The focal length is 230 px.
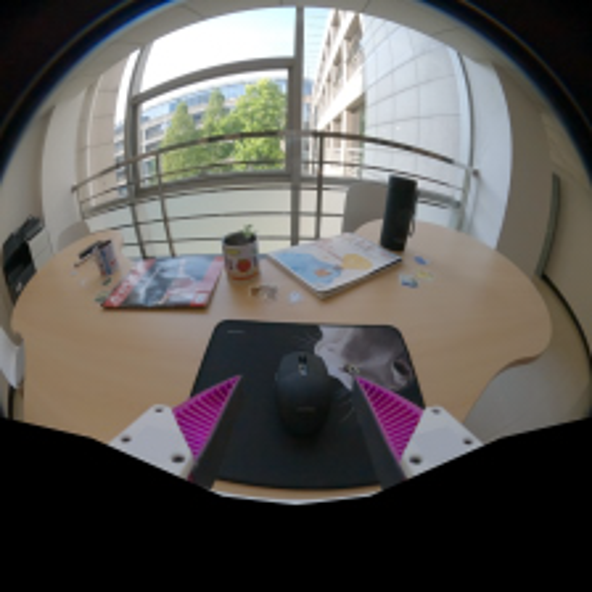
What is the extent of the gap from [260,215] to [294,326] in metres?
1.56

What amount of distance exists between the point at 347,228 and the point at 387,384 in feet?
3.74

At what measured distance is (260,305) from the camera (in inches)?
15.87

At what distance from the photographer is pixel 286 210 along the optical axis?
172.5 cm

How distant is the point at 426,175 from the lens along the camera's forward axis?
1452 millimetres

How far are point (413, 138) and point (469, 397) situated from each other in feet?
6.47

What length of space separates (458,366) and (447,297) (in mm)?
200

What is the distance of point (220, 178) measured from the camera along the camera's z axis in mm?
1575

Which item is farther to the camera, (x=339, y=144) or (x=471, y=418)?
(x=339, y=144)

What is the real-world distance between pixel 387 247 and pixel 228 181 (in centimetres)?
146.5

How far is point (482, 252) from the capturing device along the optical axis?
2.225ft

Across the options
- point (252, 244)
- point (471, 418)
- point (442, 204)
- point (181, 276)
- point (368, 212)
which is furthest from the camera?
point (442, 204)

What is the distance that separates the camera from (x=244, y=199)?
1.67m

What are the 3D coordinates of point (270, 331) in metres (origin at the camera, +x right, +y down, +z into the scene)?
(-0.039, 0.055, 0.348)

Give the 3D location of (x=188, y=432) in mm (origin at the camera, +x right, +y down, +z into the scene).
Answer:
(-49, 62, 82)

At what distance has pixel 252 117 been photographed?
1.32m

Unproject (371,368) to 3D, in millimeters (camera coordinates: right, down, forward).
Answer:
(102, 100, 292)

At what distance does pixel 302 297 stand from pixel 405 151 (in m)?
1.66

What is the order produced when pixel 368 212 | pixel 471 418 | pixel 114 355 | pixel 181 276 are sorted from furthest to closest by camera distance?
pixel 368 212
pixel 181 276
pixel 114 355
pixel 471 418

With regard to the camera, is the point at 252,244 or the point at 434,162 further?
the point at 434,162

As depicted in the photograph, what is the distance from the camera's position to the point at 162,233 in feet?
6.00

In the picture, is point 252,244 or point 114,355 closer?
point 114,355

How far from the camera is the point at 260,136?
4.397ft
